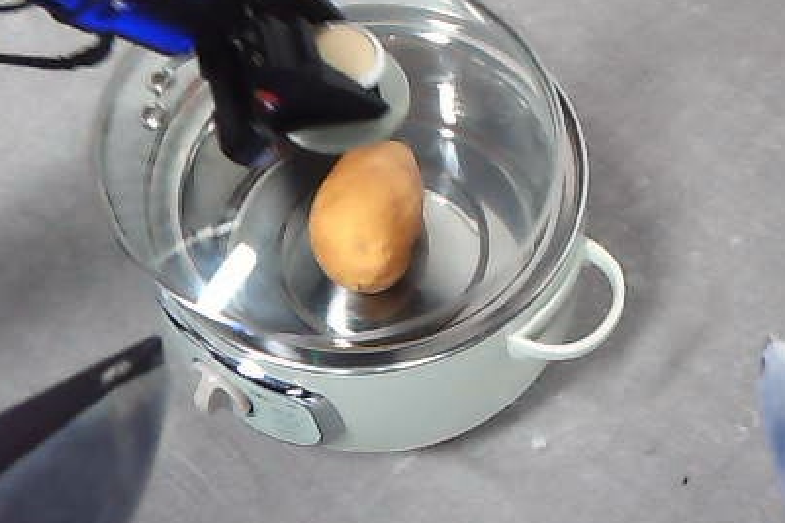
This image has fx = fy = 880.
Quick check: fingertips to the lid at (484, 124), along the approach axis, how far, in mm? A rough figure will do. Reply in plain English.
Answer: The forward offset of the lid at (484, 124) from the gripper's fingertips along the gripper's pointing direction is 412 millimetres.
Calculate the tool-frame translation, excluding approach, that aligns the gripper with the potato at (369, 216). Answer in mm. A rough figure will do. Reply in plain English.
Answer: The in-plane displacement from the gripper axis to the potato at (369, 216) amounts to 55 millimetres to the left and 121 millimetres down.
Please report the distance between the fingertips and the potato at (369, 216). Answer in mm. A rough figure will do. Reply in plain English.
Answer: From the fingertips, the distance to the potato at (369, 216) comes to 367 millimetres.
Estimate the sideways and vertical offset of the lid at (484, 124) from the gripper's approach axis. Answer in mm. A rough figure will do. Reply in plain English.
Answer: The in-plane displacement from the gripper axis to the lid at (484, 124) amounts to 12 millimetres to the right and 89 millimetres down.
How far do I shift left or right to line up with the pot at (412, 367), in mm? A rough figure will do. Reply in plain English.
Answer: With respect to the gripper tips, the lateral displacement of the pot at (412, 367) is 26 millimetres to the left.
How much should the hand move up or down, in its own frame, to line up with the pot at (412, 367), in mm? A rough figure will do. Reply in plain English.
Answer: The TCP, moving up or down in the tool frame to center on the pot at (412, 367), needs to go 157 millimetres down.
